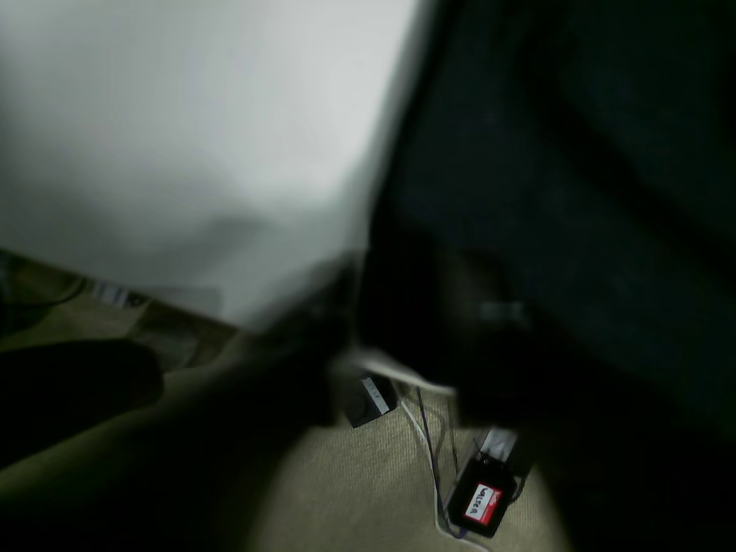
distance from camera to pixel (125,108) (inches)	5.2
depth at pixel (81,157) (inches)	5.3
pixel (132,129) range from camera (inches)	5.2
pixel (63,208) camera range (inches)	5.4
camera-to-pixel (145,165) distance (inches)	5.2
pixel (423,60) observed depth (inches)	4.7
